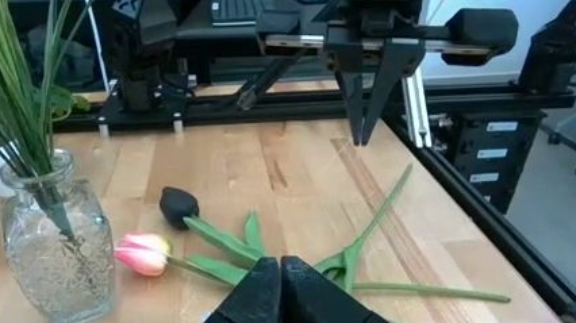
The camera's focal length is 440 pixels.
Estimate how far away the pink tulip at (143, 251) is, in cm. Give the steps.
True span ≈ 3.4 cm
Endpoints: (143, 234), (143, 275)
Span in pixels = 275 − 234 = 41 px
Distance = focal length × true span ÷ span in pixels = 440 × 3.4 ÷ 41 = 36.5 cm
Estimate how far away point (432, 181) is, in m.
0.50
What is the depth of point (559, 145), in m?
2.47
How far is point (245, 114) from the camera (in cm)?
64.6
